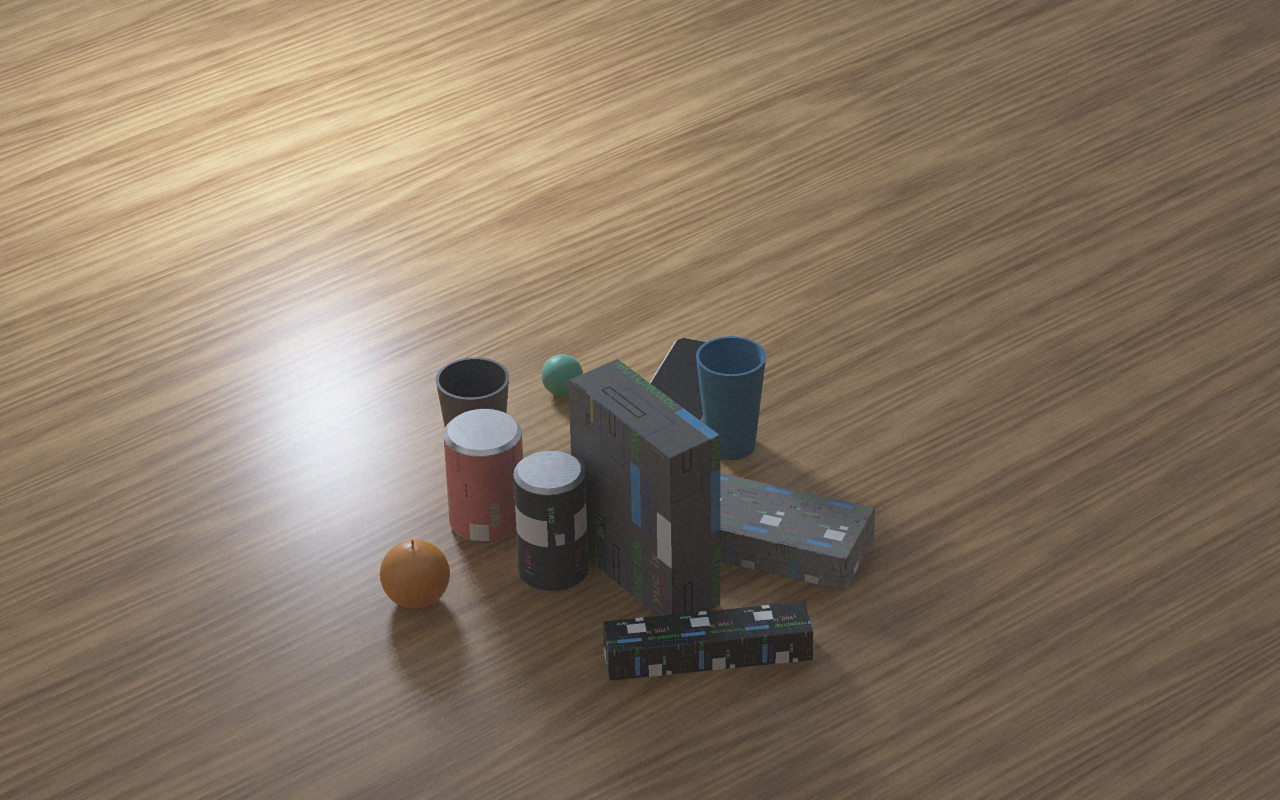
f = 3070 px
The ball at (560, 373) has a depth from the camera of 3.10m.
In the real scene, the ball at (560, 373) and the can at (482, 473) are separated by 0.25m, point to point.
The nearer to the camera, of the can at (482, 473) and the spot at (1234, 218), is the can at (482, 473).
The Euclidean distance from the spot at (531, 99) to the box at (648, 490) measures 0.98m.
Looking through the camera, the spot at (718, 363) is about 3.03m away.
